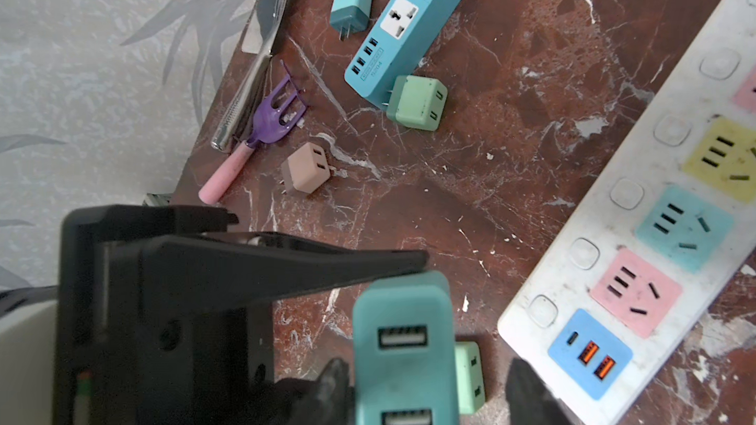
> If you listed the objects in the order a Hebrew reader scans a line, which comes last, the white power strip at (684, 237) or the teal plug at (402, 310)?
The teal plug.
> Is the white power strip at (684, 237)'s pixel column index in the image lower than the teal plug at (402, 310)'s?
No.
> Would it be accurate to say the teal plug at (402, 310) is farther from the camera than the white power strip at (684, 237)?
No.
